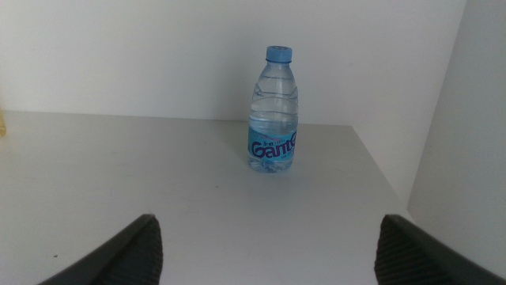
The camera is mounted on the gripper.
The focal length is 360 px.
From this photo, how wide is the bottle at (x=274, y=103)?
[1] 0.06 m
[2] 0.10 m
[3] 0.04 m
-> [1] 0.06 m
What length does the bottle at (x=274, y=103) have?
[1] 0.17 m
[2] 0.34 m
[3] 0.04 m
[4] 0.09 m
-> [1] 0.17 m
